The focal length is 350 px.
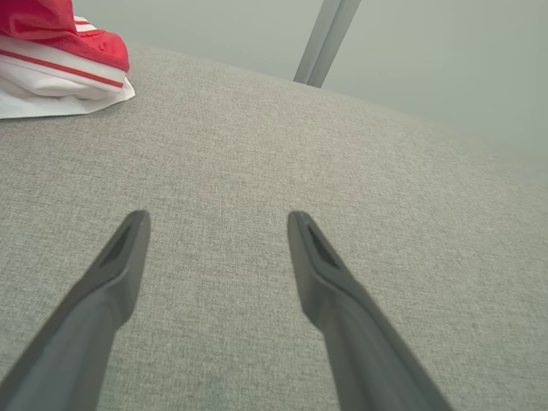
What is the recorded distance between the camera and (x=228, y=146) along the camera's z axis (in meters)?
0.26

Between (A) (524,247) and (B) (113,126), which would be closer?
(B) (113,126)

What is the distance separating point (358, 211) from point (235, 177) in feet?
0.29

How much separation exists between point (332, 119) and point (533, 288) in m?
0.20

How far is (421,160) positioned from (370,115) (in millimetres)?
75

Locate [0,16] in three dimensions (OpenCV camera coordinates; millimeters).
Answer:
(-156, -110, 169)

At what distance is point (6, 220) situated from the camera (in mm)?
152

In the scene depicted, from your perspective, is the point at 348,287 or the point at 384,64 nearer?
the point at 348,287

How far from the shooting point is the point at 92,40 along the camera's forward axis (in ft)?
0.75

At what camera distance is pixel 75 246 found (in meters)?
0.16

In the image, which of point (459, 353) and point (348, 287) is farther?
point (459, 353)

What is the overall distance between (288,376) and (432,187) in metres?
0.22

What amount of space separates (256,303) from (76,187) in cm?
12.0

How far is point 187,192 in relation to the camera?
21.0cm

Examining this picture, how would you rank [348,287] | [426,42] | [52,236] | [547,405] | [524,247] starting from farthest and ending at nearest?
[426,42] > [524,247] > [547,405] > [52,236] > [348,287]

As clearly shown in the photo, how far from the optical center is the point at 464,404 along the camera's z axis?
0.18m

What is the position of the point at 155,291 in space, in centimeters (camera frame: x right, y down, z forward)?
(-5.6, 4.1, 15.9)

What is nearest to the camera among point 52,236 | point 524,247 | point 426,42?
point 52,236

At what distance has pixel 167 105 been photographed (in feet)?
0.90

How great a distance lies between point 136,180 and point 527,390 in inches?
9.67

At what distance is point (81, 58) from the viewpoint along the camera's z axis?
20.7cm

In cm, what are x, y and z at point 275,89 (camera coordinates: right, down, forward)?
(0.1, -12.1, 36.7)

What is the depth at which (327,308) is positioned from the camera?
8.6cm
